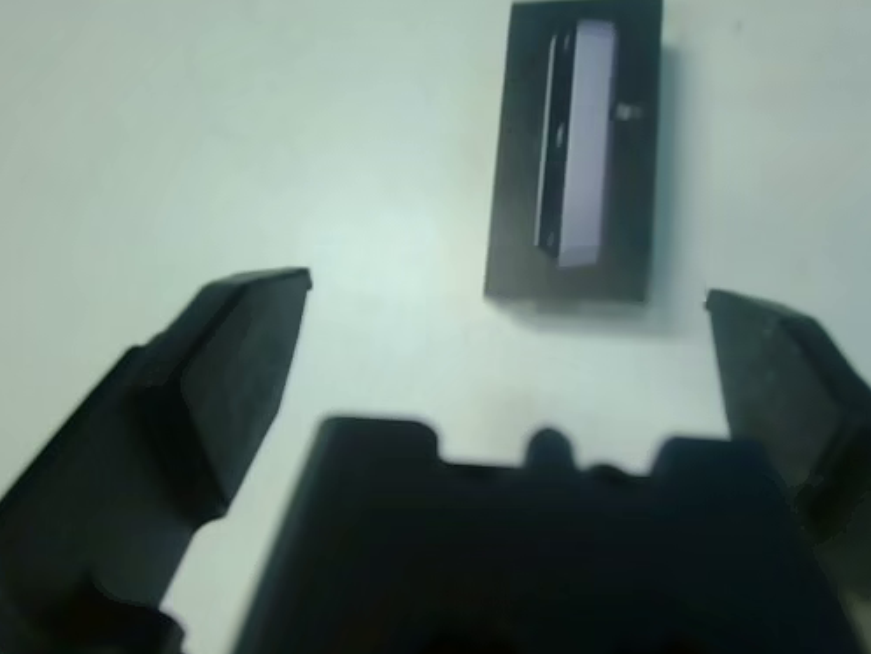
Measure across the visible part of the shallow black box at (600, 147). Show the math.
True size ≈ 5.7 cm
Edge pixels: (499, 140), (657, 151)
Apparent size = √((657 - 499)² + (151 - 140)²) = 158 px
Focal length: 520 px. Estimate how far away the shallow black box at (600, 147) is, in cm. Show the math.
Depth = focal length · true size / apparent size = 520 · 5.7 / 158 = 18.8 cm
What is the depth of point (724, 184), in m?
0.20
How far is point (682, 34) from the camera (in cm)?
20.4
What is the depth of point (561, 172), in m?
0.19
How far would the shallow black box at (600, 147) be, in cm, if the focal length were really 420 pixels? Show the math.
Depth = focal length · true size / apparent size = 420 · 5.7 / 158 = 15.2 cm
